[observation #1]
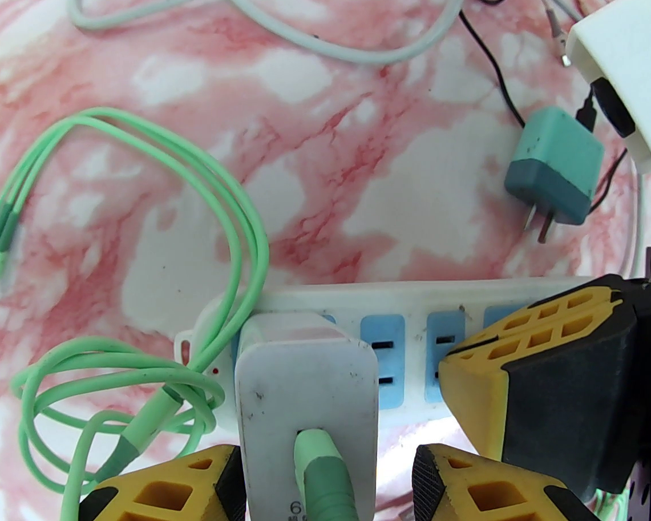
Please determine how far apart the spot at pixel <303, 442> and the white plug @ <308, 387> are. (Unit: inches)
Around 0.5 in.

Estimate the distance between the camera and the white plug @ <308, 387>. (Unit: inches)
Around 3.2 in.

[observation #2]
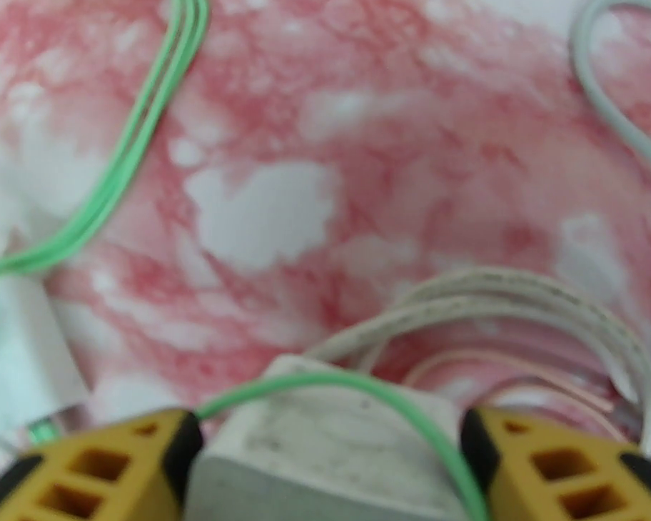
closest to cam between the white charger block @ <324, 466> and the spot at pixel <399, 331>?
The white charger block @ <324, 466>.

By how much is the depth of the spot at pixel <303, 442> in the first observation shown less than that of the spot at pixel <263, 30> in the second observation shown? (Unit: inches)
3.3 in.

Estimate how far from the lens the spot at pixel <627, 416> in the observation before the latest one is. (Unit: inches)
Around 2.7 in.

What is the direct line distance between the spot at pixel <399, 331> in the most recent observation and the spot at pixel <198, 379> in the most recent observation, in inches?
Around 2.7 in.

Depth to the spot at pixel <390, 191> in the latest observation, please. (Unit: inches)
Around 6.0 in.

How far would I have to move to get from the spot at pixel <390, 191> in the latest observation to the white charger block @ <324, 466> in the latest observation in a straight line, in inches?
Around 3.8 in.

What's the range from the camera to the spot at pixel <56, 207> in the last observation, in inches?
Around 6.5 in.

